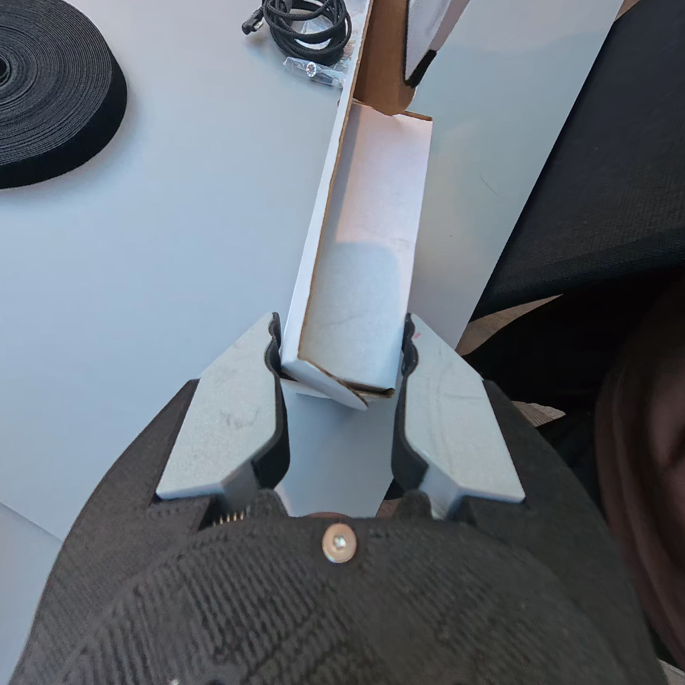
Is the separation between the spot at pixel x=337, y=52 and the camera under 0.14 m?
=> no
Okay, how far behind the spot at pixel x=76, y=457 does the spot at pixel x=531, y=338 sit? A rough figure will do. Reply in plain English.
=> By about 0.21 m.
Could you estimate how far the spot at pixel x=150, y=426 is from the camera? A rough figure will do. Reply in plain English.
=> Its depth is about 0.08 m.
